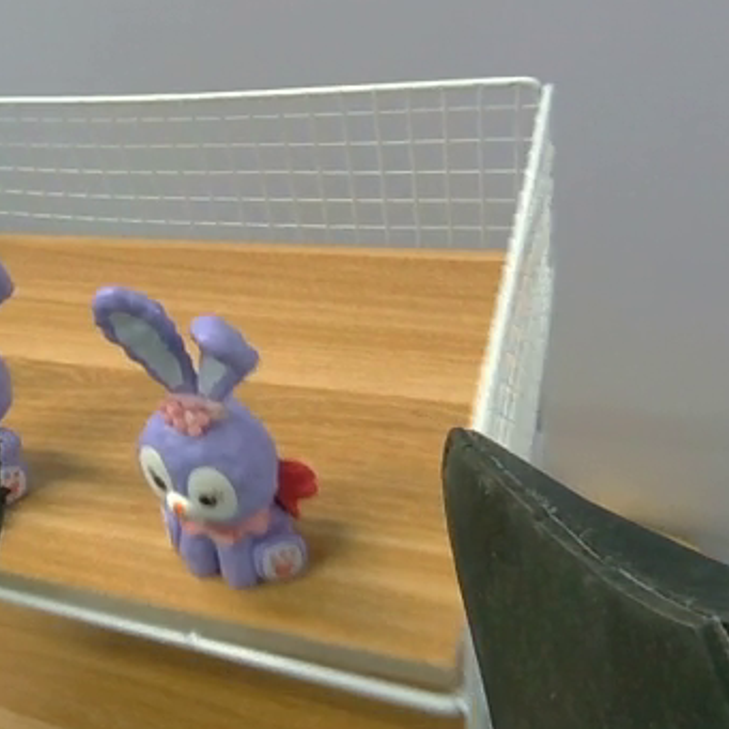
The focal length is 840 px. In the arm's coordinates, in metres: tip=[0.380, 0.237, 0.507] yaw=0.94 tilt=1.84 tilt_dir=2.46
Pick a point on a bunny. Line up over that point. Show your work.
Bunny: pixel (229, 494)
Spot straight below the gripper: (295, 713)
Error right in the picture: about -0.009 m
Error up in the picture: about 0.032 m
Picture right, in the arm's axes = (cos(yaw), sin(yaw)) = (cos(0.94), sin(0.94)) = (0.590, 0.808)
Picture up, in the arm's axes = (-sin(yaw), cos(yaw)) = (-0.808, 0.590)
Move = error right * picture right + error up * picture up = -0.009 * (0.590, 0.808) + 0.032 * (-0.808, 0.590) = (-0.031, 0.012) m
Target = tip + move = (0.380, 0.237) + (-0.031, 0.012) = (0.349, 0.249) m
Distance to move = sqrt((-0.031)^2 + 0.012^2) = 0.033 m
Lined up to begin with (within 0.02 m)? 0.033 >= 0.02, so no
